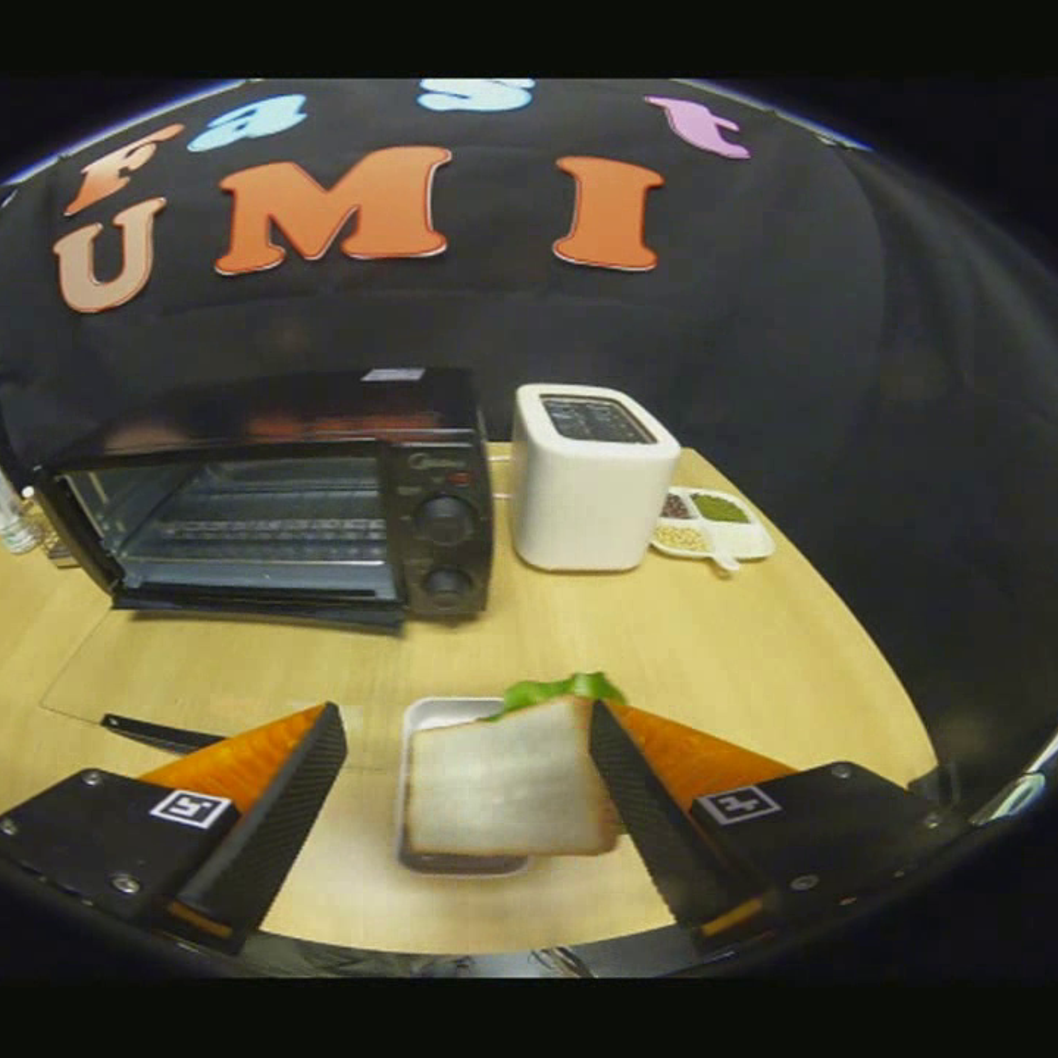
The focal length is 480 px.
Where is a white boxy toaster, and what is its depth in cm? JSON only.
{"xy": [597, 453], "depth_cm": 34.1}
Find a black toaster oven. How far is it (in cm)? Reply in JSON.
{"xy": [276, 497], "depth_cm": 49.0}
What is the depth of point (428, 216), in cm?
53.4
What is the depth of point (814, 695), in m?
0.304
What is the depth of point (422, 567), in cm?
32.8
